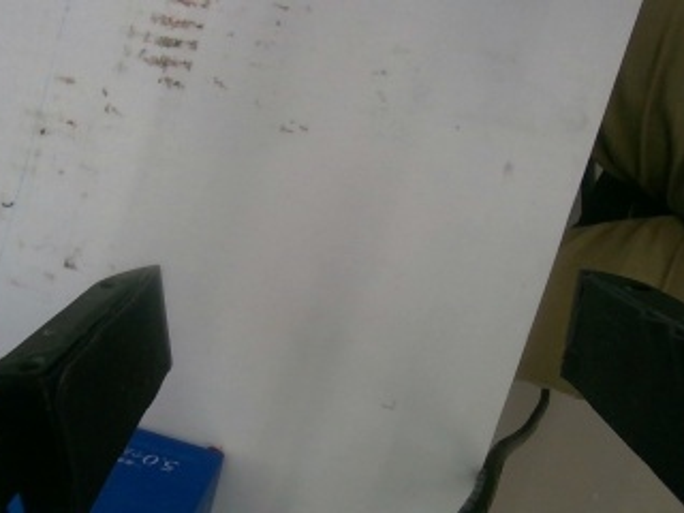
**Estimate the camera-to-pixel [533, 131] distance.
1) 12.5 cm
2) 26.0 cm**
2)

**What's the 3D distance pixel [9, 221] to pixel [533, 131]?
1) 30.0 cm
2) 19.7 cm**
1)

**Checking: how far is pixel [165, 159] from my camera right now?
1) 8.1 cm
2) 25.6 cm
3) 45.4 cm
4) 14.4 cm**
2)

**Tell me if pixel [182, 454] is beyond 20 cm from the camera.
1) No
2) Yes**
2)

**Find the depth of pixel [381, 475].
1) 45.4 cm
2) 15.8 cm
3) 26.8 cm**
3)

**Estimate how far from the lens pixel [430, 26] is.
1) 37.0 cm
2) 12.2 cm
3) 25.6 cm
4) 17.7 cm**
3)

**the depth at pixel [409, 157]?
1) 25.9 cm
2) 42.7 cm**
1)

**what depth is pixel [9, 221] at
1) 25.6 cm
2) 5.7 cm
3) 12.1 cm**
1)

